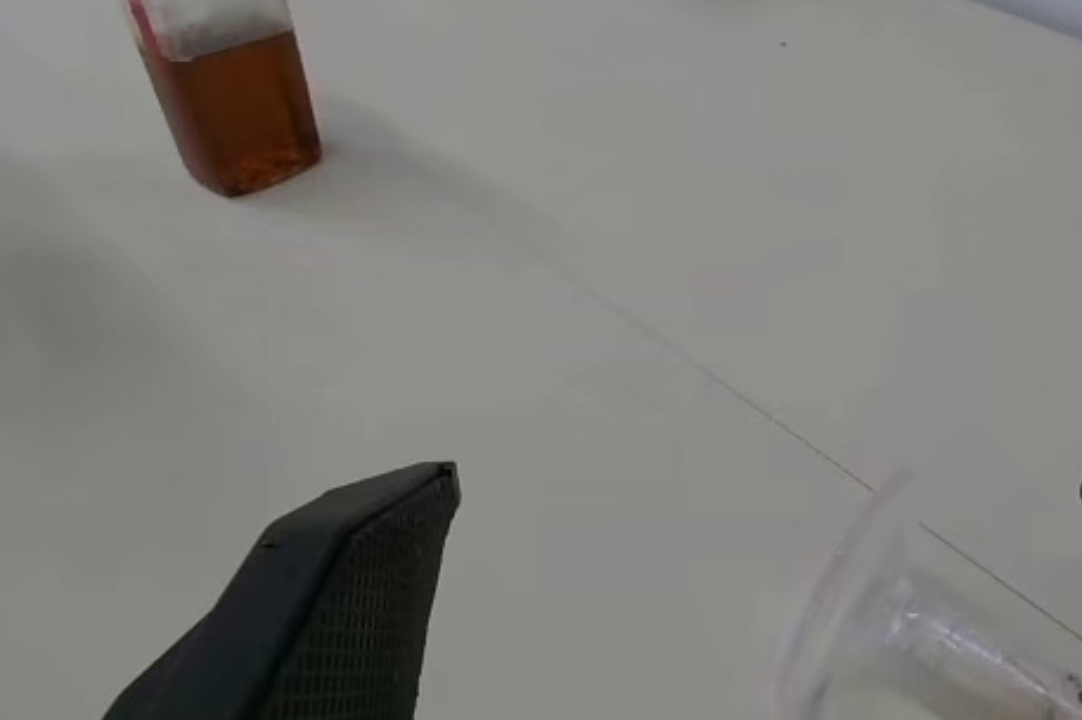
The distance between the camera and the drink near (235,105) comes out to 0.399m.
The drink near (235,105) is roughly 0.058m across.
